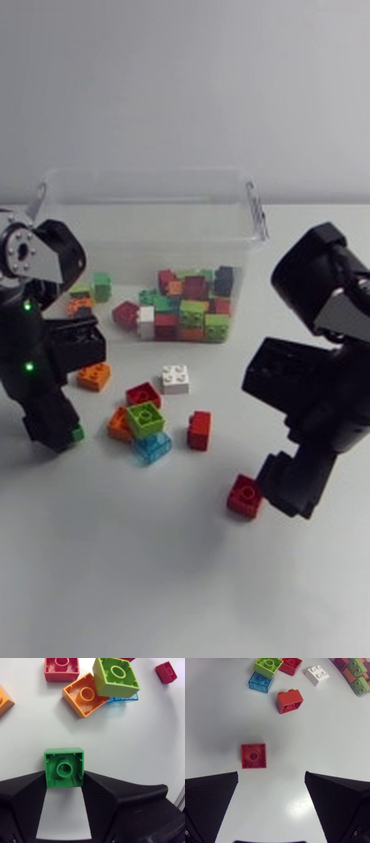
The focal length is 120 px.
How far away does point (83,689) sit from the point where this was shot?
Options: 18.5 cm | 37.4 cm | 9.1 cm
-> 9.1 cm
How far is point (87,828) away from the green brick @ (64,767)?
Options: 12.2 cm | 6.9 cm
-> 12.2 cm
Point (89,747) vs point (87,828): is the first one nearer the camera?
Options: No | Yes
-> Yes
What's the distance from my viewpoint to the green brick @ (64,767)?
Options: 3.7 cm | 10.0 cm | 16.4 cm | 6.1 cm
-> 10.0 cm
Who's closer to the camera, point (8,753) or point (64,815)?
Options: point (64,815) | point (8,753)
-> point (8,753)
